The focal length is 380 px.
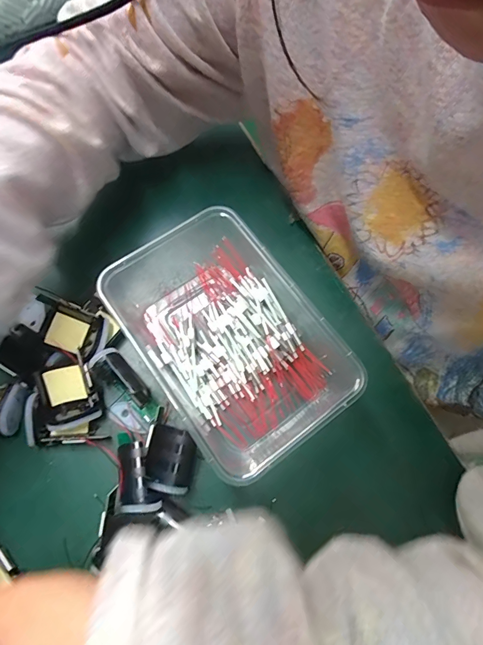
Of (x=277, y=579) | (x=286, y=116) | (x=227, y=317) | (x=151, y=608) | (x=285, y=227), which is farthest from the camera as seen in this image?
(x=285, y=227)

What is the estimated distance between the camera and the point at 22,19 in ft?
1.267

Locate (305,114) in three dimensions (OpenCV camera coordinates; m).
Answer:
(0.043, -0.138, 0.255)

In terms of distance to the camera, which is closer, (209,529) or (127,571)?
(127,571)

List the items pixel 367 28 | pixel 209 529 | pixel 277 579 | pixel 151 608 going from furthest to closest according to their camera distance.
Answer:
pixel 367 28, pixel 209 529, pixel 277 579, pixel 151 608

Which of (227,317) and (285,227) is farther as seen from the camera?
(285,227)

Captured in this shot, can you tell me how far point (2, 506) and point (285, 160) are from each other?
0.315m

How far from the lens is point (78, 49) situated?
24.8 cm

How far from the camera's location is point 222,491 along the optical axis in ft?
0.868

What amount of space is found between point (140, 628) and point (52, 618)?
0.102 feet

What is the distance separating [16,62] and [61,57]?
0.087 feet

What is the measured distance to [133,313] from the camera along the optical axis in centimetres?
30.3

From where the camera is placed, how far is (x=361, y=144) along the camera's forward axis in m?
0.233

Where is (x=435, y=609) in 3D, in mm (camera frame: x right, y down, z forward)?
(78, 116, 155)

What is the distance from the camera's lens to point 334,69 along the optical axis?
212 millimetres

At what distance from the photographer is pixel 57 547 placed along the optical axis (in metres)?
0.254

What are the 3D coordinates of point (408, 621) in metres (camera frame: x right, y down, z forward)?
(0.065, 0.117, 0.150)

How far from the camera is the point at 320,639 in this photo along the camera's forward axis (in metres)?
0.137

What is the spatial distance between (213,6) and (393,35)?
0.359ft

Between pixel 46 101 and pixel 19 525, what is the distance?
0.275 metres

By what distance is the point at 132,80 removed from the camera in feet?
0.868

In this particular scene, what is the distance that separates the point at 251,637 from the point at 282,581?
0.026 meters

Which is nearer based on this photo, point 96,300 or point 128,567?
point 128,567
